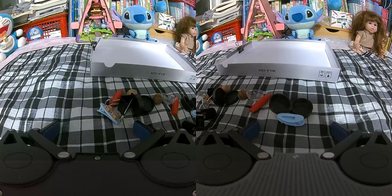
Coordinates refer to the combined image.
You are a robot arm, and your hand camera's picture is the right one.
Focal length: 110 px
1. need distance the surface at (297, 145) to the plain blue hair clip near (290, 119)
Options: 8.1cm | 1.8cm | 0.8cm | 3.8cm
3.8cm
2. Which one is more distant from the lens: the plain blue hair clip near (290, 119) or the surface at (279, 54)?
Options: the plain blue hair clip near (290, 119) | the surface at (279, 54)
the surface at (279, 54)
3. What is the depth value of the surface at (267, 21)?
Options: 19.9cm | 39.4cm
39.4cm
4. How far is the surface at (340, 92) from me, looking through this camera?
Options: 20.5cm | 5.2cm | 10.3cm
20.5cm
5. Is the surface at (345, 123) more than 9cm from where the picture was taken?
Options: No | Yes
Yes
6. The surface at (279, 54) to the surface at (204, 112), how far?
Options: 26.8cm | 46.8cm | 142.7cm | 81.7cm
26.8cm
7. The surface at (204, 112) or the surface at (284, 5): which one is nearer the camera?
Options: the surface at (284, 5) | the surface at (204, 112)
the surface at (204, 112)
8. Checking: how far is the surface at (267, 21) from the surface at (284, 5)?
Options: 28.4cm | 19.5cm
19.5cm
